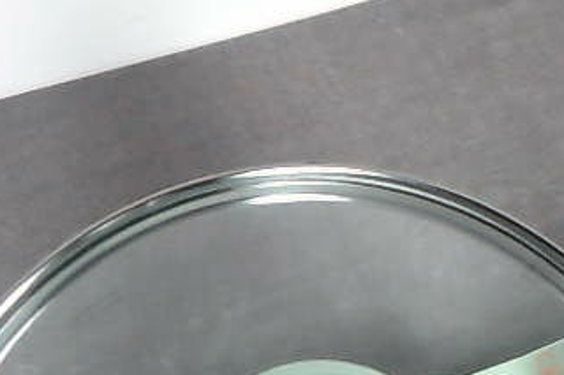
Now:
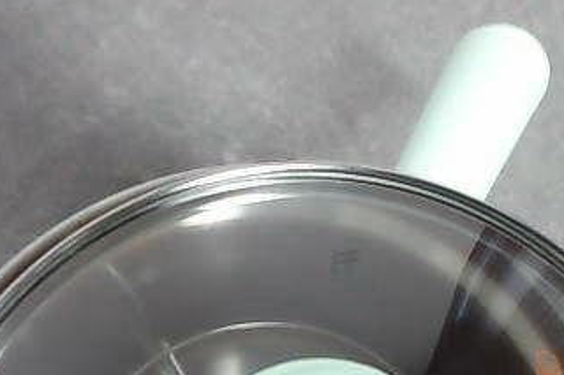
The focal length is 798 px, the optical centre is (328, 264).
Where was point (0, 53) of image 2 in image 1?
[531, 151]
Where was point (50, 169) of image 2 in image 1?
[554, 232]
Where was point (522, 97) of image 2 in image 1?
out of view
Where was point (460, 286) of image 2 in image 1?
out of view
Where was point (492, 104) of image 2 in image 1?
out of view
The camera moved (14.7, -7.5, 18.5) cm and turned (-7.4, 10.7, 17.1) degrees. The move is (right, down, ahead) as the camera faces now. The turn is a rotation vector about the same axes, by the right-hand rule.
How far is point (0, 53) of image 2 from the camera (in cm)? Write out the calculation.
Same point in image 1: (531, 151)
Lens distortion: small
Corrected for the turn = (531, 151) rotated by (7.4, -10.7, -17.1) degrees = (326, 15)
Disparity in x = 326 − 0 = 326 px
Pixels from centre = 326 − 328 = -2 px
Depth = (focal length × move right − pixels from centre × move ahead) / disparity = (798 × 14.7 − (-2) × 18.5) / 326 = (11730.6 − (-37)) / 326 = 11767.6 / 326 = 36.1 cm
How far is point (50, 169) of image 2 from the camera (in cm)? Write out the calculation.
Same point in image 1: (554, 232)
Lens distortion: small
Corrected for the turn = (554, 232) rotated by (7.4, -10.7, -17.1) degrees = (370, 89)
Disparity in x = 370 − 50 = 320 px
Pixels from centre = 370 − 328 = 42 px
Depth = (focal length × move right − pixels from centre × move ahead) / disparity = (798 × 14.7 − 42 × 18.5) / 320 = (11730.6 − 777) / 320 = 10953.6 / 320 = 34.2 cm
